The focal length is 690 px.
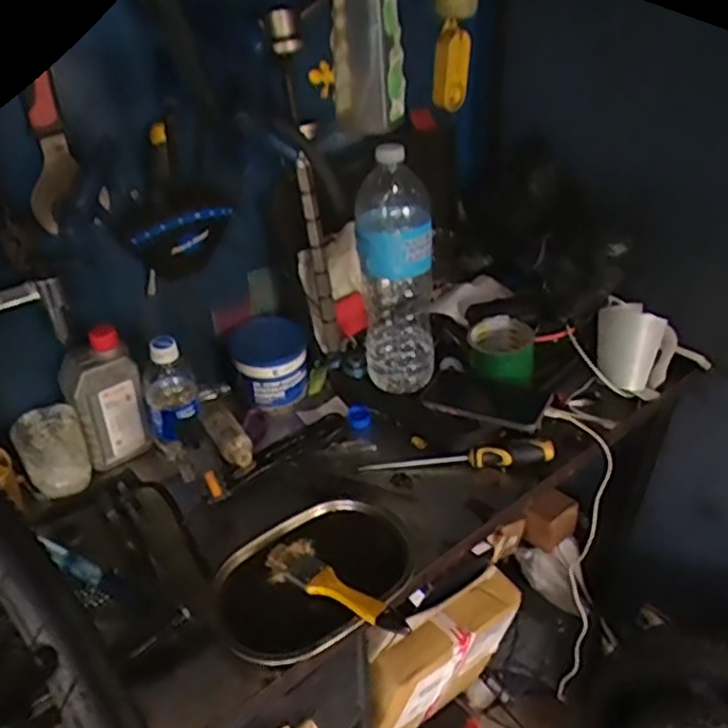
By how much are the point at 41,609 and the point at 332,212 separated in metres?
0.520

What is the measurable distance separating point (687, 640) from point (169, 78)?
102.0 centimetres

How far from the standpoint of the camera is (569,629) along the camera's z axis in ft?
3.826

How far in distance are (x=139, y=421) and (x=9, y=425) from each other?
0.144 meters

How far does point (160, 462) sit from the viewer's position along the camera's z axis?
88.8 cm

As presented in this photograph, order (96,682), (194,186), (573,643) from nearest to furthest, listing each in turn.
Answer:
(96,682) < (194,186) < (573,643)

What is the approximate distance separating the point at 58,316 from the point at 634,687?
1.042 m

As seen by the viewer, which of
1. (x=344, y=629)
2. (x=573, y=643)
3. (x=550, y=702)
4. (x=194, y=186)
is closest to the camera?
(x=344, y=629)

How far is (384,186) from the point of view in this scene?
0.782m

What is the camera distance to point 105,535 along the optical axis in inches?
30.21

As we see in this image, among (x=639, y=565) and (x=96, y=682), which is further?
(x=639, y=565)

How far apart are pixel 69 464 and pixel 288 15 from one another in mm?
565

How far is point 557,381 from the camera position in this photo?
0.928 meters

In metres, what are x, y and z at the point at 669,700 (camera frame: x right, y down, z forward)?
(0.466, 0.515, 1.059)

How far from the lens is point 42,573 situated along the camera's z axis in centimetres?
56.1

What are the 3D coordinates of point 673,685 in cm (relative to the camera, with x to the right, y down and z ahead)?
(47.1, 48.8, 105.5)

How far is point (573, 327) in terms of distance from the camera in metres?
0.949

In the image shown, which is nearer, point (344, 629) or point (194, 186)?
point (344, 629)

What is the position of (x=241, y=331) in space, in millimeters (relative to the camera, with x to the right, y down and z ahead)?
(-170, -45, 959)

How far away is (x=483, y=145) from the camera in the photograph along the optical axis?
106.9 centimetres

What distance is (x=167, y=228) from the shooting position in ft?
2.533

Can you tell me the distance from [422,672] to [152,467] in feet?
1.538

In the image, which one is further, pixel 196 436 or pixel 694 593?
pixel 694 593
